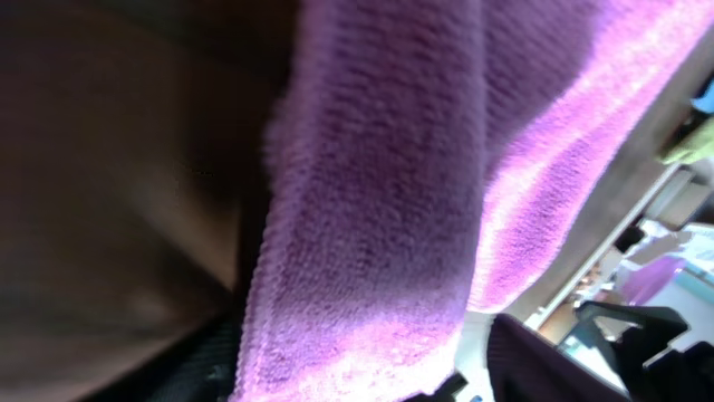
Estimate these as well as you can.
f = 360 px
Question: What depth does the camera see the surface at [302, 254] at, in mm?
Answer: 65 mm

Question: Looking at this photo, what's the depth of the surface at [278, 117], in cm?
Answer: 7.0 cm

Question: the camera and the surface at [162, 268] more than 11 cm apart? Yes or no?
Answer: No

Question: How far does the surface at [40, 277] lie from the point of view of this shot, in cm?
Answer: 6.1 cm

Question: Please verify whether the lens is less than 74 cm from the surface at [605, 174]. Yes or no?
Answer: Yes

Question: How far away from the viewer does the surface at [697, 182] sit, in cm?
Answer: 111.7 cm

